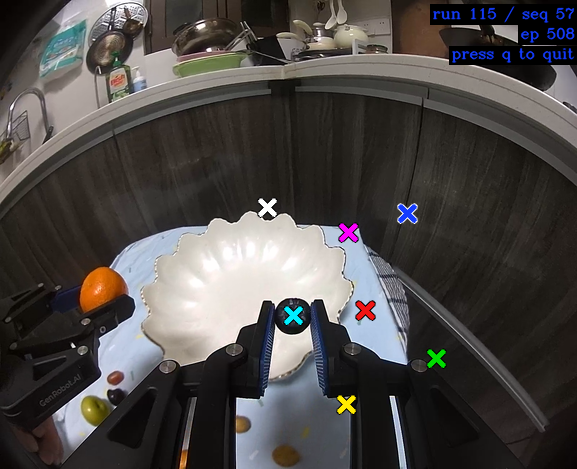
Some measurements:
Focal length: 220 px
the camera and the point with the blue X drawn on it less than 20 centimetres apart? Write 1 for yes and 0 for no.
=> 0
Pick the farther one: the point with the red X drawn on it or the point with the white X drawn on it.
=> the point with the white X drawn on it
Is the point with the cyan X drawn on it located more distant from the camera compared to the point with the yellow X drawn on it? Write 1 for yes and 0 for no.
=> 0
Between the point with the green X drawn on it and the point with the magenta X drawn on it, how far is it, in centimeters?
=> 35.3 centimetres
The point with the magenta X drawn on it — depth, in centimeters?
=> 42.7 centimetres
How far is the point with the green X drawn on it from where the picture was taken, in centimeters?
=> 37.5 centimetres
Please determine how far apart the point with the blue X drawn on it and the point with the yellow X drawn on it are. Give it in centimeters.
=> 31.2 centimetres
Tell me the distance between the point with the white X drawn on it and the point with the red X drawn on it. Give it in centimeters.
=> 47.4 centimetres
